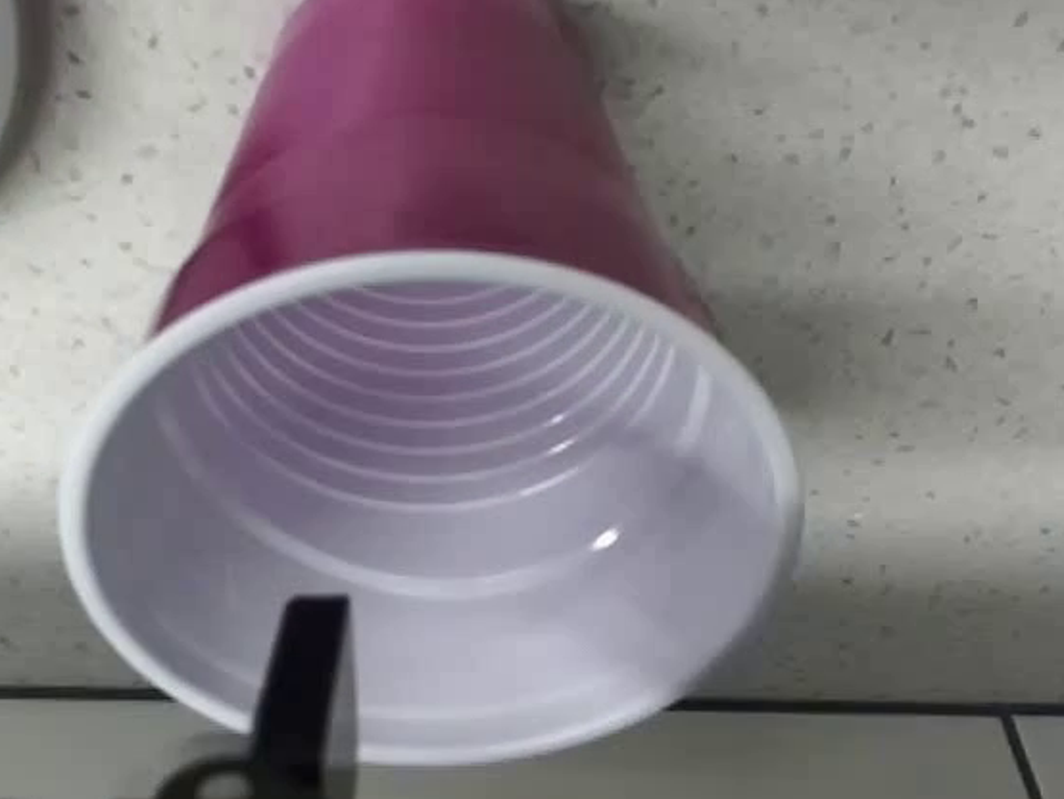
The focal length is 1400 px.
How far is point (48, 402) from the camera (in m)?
0.313
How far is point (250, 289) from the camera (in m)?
0.148
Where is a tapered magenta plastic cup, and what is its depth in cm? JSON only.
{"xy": [433, 419], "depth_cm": 23.1}
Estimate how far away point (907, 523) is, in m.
0.348
